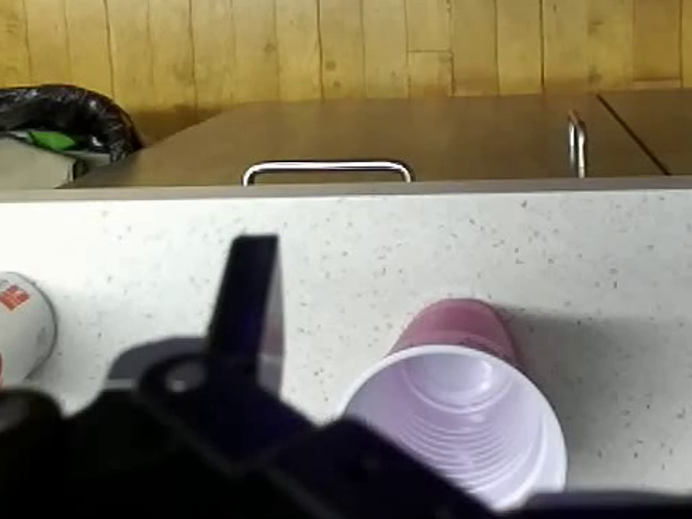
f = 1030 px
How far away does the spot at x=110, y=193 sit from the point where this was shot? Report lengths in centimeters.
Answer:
53.3 cm.
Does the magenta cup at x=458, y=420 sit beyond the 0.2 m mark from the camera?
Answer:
Yes.
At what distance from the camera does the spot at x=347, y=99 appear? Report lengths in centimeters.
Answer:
I'd say 136.2 cm.
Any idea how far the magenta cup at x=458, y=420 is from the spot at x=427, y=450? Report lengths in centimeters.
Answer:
approx 2.6 cm
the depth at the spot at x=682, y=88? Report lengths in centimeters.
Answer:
Estimated at 127.3 cm.
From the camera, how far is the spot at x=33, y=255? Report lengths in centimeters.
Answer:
53.8 cm or so.
